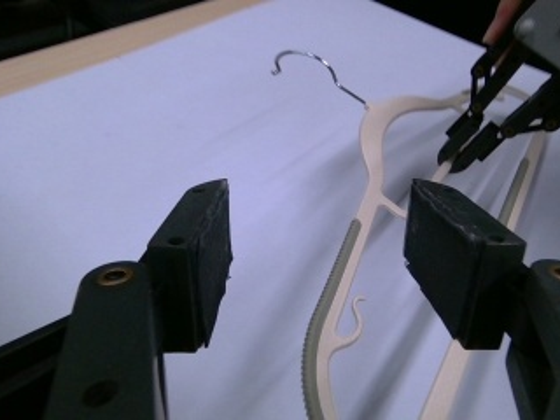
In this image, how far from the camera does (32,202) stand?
0.287m

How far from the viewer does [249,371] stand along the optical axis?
22.1cm

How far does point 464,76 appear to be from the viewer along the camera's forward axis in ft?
1.574

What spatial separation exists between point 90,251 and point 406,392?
224mm

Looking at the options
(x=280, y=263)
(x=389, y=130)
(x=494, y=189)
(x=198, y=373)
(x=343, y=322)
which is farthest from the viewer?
(x=389, y=130)

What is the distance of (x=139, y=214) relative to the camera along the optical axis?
0.945 ft

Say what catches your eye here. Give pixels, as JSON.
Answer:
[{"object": "hanger", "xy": [375, 165]}]

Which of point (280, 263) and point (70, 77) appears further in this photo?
point (70, 77)

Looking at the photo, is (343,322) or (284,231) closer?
(343,322)

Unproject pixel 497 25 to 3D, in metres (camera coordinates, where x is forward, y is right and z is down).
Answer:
(0.214, 0.127, -0.107)

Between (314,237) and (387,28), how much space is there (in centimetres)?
40.7

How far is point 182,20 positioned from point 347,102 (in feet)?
0.882

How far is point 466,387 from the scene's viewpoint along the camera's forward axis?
0.738 feet

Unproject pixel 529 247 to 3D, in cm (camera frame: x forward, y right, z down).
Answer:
(30.1, 20.5, 3.1)

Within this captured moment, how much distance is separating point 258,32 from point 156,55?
0.139 m

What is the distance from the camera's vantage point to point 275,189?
31.8cm

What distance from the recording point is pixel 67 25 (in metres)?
1.047

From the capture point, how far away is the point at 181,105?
0.380 metres
